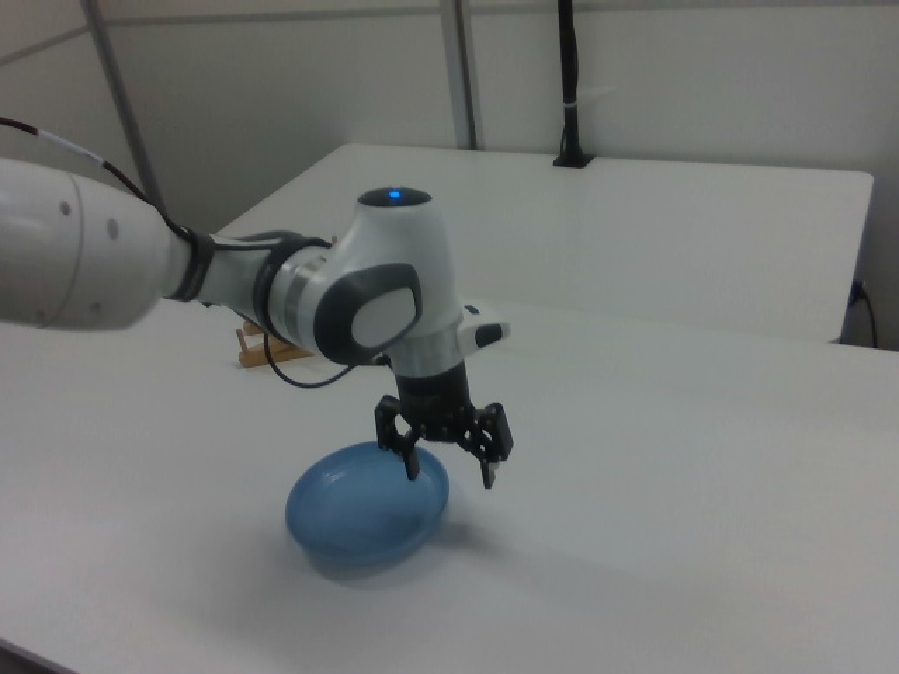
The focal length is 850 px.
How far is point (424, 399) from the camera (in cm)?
85.8
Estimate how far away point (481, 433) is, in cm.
91.9
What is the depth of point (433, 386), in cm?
85.0
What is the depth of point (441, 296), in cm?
80.8
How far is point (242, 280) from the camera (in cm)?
78.5
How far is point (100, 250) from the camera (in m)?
0.557
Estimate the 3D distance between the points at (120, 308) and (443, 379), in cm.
35.0
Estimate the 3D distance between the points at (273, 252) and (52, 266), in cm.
26.3
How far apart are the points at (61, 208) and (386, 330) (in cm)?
29.3
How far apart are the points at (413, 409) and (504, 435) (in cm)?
10.7
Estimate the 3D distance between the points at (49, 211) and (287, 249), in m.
0.264
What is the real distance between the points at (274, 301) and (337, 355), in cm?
7.7
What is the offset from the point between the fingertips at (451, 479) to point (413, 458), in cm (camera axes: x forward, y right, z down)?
0.6, -4.3, -2.3
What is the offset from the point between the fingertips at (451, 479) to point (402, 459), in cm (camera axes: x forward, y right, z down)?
-0.1, -5.5, -2.2
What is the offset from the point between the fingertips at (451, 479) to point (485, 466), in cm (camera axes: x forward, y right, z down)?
-4.3, 3.6, -2.1
